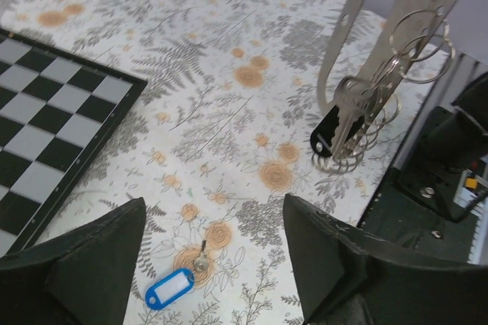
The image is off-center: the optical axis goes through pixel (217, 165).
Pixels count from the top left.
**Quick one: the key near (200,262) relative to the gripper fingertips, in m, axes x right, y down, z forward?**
(-0.014, 0.077, 0.139)

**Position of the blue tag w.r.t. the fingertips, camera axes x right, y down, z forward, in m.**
(-0.044, 0.096, 0.117)

